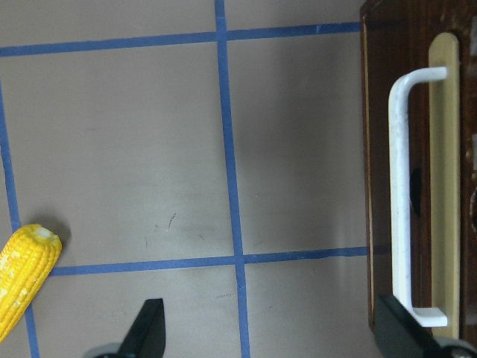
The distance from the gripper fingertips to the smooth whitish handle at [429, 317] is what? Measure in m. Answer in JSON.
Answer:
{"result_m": 0.129}
